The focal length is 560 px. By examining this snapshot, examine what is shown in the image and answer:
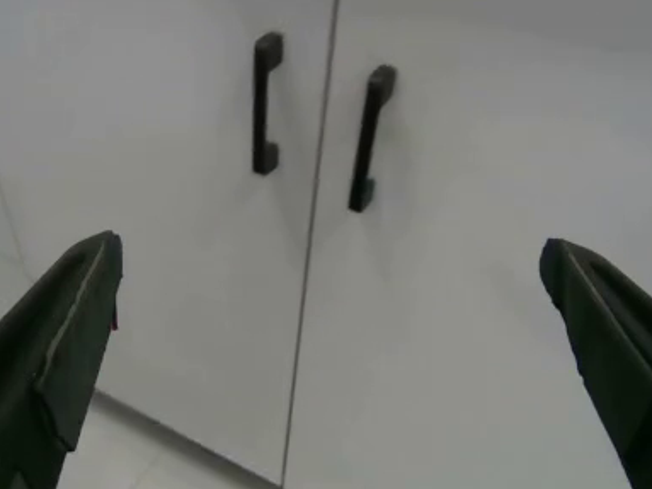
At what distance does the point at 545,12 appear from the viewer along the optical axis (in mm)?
302

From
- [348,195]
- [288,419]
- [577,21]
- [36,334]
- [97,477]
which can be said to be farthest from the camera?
[97,477]

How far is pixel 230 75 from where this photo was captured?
40.7 centimetres

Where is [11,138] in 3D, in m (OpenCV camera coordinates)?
(-0.327, -0.109, 0.559)

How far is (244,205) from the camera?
46.7cm

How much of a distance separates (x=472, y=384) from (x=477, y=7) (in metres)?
0.289

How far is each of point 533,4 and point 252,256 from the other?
0.962 ft

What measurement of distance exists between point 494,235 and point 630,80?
123mm

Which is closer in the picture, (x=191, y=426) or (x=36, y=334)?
(x=36, y=334)

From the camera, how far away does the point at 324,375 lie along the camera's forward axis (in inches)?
21.18

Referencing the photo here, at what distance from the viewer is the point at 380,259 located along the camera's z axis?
43.7cm

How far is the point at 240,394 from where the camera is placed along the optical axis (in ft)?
2.013

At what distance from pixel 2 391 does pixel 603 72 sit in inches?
12.59

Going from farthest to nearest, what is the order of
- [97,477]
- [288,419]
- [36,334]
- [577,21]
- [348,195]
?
[97,477]
[288,419]
[348,195]
[577,21]
[36,334]

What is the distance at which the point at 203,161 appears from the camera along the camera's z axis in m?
0.462

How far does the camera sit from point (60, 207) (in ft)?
1.909

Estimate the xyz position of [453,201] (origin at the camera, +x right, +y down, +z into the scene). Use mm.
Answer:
(85, -28, 384)

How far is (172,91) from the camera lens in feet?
1.431

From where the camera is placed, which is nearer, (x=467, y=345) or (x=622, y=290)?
(x=622, y=290)

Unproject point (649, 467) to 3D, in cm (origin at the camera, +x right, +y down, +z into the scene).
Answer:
(5.0, 3.5, 8.8)

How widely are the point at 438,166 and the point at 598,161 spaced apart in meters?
0.094

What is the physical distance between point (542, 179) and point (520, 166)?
0.016m
